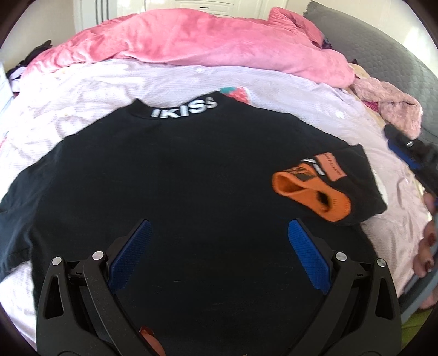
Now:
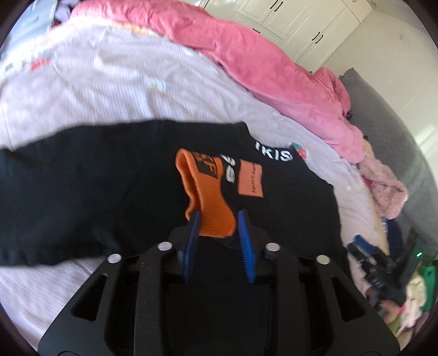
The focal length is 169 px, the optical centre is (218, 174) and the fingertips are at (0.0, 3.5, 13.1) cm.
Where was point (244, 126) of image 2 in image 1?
[135, 102]
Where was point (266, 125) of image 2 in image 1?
[180, 86]
